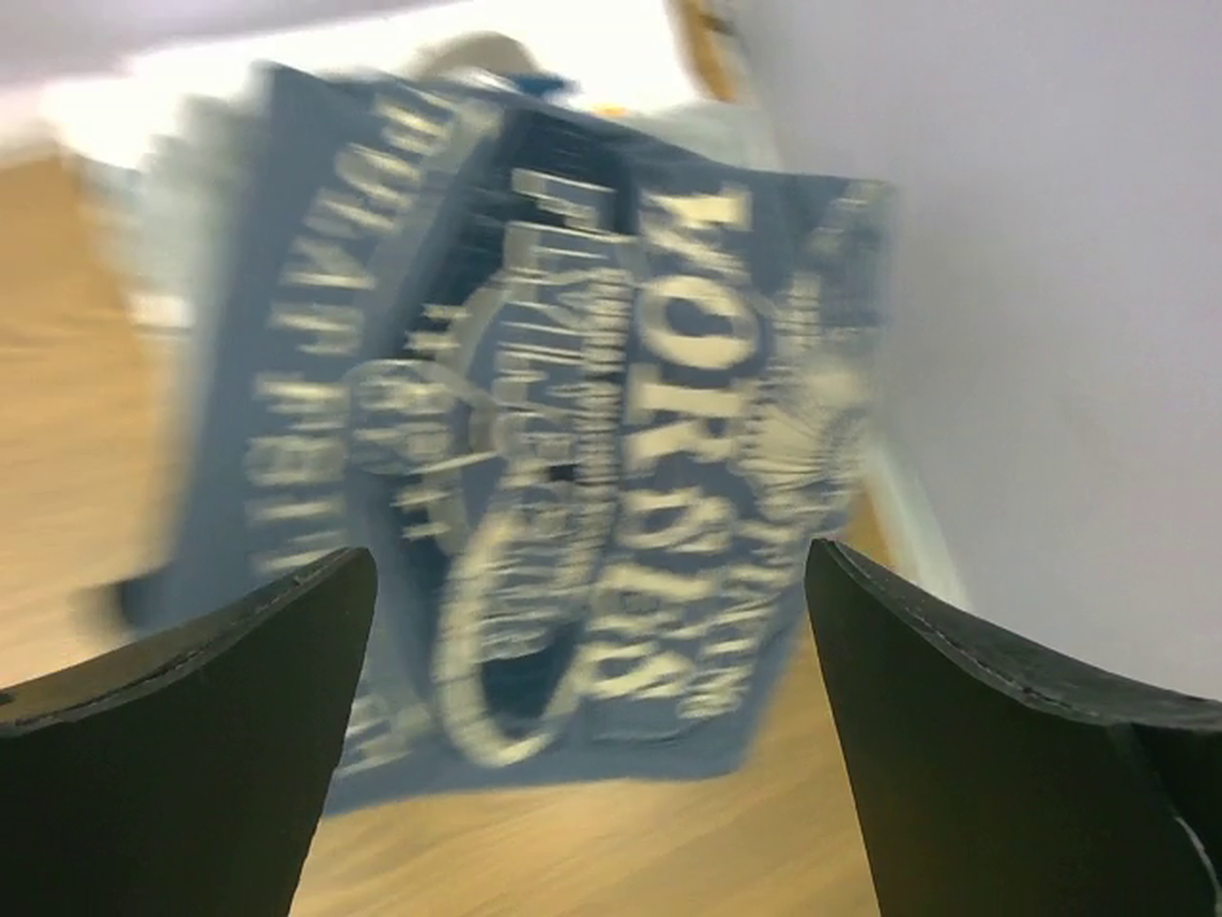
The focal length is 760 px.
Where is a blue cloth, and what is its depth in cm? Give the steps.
Pixel: (545, 354)
Edges: (426, 791), (592, 120)
Size in pixels = √((592 - 426)² + (791 - 120)²) = 691 px
Real size ≈ 24.5 cm
Distance = focal length · real size / size in pixels = 760 · 24.5 / 691 = 26.9 cm
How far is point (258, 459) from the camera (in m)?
0.239
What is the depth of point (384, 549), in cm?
24.4
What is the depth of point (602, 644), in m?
0.278
